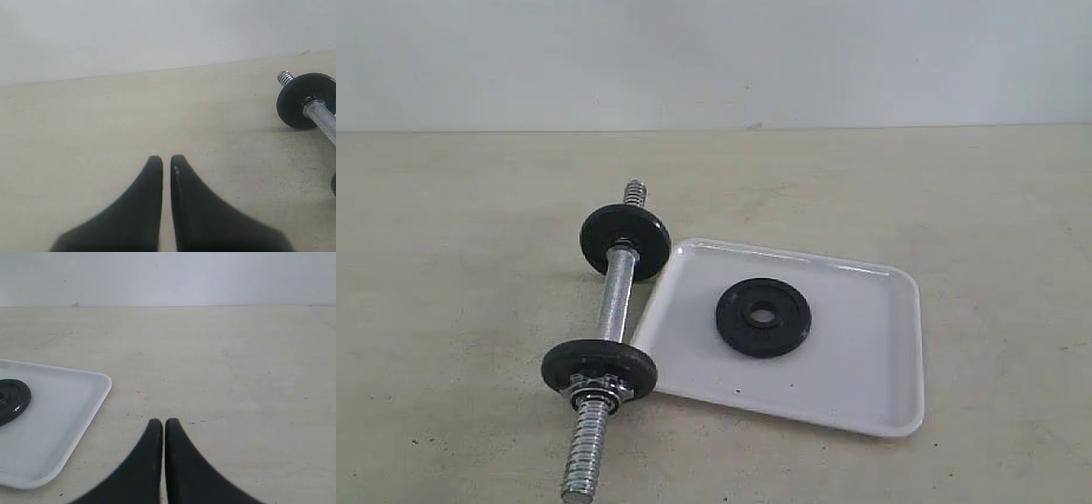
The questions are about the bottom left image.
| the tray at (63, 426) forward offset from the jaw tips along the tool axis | 8 in |
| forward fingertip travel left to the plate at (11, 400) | 9 in |
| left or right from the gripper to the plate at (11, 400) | left |
